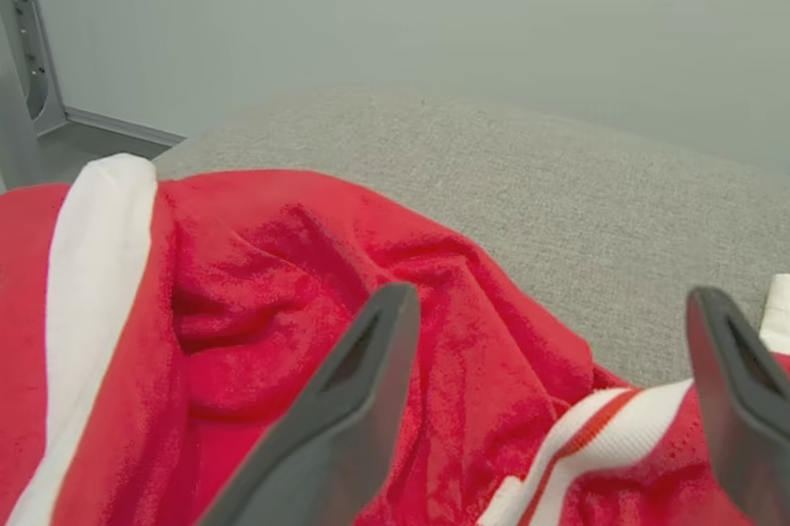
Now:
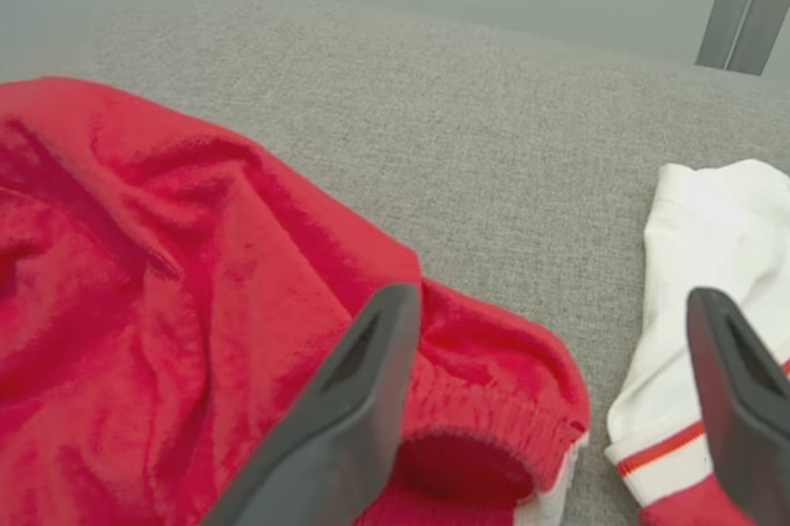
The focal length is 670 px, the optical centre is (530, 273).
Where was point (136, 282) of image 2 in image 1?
hidden
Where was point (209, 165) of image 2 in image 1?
[439, 257]
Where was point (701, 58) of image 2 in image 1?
out of view
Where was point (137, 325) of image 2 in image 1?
hidden
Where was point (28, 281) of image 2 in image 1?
[285, 331]
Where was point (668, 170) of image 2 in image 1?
[780, 279]
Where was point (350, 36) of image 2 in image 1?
[501, 134]
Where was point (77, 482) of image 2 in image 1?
hidden
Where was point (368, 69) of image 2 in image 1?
[518, 166]
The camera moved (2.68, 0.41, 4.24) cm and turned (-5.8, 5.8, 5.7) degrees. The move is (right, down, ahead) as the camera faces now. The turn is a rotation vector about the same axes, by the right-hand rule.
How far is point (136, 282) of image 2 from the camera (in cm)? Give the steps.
Match in image 1: hidden, so can't triangulate
Estimated depth ≈ 16.3 cm
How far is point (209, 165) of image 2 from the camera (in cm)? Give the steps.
Match in image 1: (439, 257)
Lens distortion: small
With the camera's turn undone = (439, 257) rotated by (5.8, -5.8, -5.7) degrees = (363, 201)
Shift in x = 363 - 209 = 154 px
Pixels from centre = 363 - 530 = -167 px
Depth = (focal length * move right - pixels from centre * move ahead) / shift = (670 * 2.68 - (-167) * 4.24) / 154 = (1795.6 - (-708.08)) / 154 = 2503.68 / 154 = 16.3 cm
